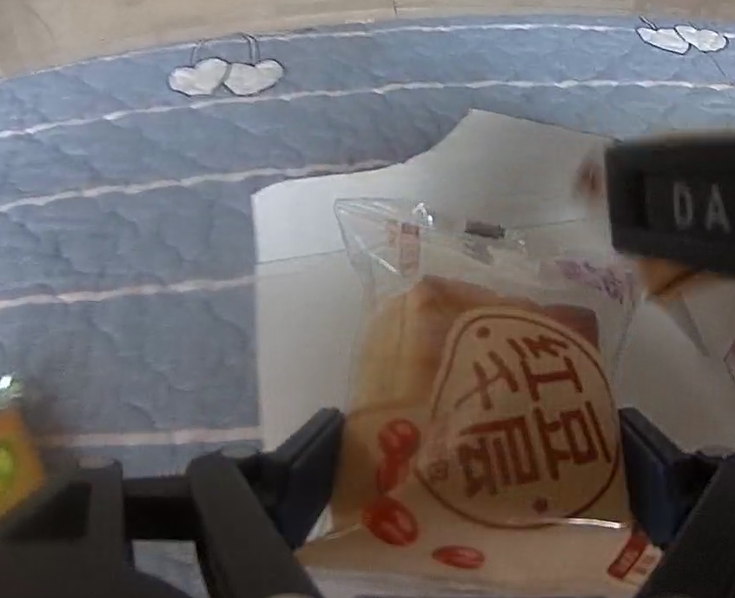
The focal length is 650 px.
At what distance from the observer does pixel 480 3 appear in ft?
5.446

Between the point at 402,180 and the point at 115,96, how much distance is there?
0.666 ft

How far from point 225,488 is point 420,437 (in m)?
0.043

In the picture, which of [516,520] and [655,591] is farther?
[516,520]

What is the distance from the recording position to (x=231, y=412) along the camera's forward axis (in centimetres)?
21.5

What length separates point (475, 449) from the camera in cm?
11.8

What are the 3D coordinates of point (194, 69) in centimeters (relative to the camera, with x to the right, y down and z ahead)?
(-10.7, -13.4, 36.7)

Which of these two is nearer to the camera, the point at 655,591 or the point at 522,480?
the point at 655,591

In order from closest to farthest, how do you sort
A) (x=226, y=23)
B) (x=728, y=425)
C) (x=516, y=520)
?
1. (x=516, y=520)
2. (x=728, y=425)
3. (x=226, y=23)

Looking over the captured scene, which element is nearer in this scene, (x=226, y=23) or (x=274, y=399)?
(x=274, y=399)

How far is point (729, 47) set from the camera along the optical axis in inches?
14.98

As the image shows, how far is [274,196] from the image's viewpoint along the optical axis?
0.852ft

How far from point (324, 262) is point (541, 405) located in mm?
146

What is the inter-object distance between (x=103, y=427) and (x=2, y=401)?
0.128 ft

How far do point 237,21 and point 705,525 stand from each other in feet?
5.910

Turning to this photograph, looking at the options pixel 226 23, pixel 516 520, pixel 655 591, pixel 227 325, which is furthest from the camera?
pixel 226 23

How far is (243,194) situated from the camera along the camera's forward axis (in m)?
0.289

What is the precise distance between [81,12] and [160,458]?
2.041 m

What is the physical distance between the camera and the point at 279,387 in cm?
21.9

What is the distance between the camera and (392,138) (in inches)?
12.25

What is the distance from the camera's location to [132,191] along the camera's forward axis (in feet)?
0.969

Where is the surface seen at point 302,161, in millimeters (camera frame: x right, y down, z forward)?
(-31, -64, 303)

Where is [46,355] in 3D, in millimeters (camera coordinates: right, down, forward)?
(-126, 23, 233)
